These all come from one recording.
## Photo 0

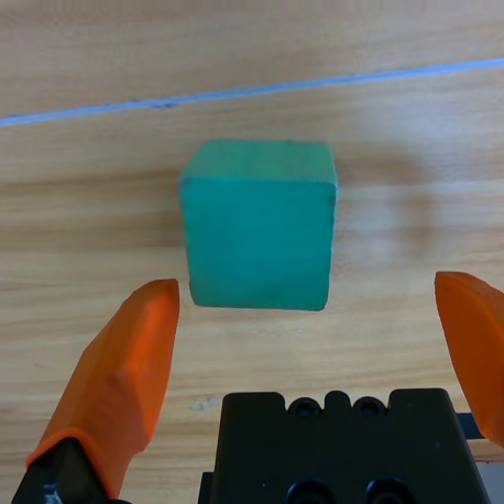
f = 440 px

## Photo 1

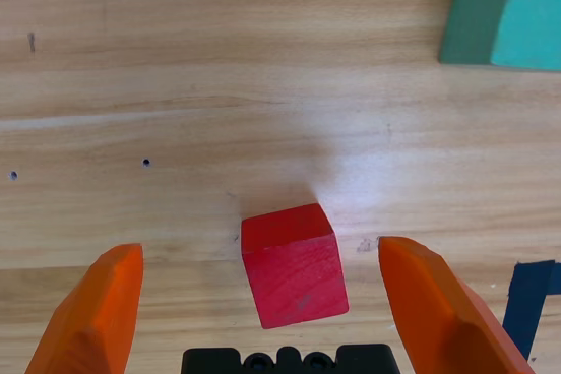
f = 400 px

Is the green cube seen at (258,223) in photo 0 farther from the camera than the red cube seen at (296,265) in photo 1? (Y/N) N
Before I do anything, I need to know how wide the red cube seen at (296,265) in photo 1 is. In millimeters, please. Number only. 39
